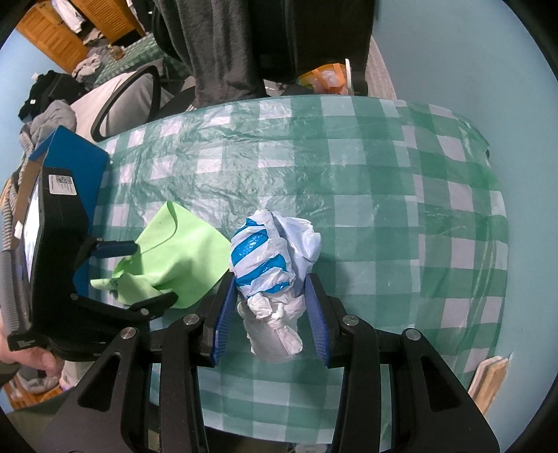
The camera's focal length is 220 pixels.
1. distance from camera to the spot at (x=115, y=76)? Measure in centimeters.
About 103 cm.
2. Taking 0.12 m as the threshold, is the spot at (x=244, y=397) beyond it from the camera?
Yes.
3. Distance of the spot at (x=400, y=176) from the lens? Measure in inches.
About 7 in.
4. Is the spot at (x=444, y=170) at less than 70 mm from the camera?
No.
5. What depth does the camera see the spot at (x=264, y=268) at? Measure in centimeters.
About 11 cm.
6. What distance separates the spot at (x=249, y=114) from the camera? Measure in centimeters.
About 22 cm.
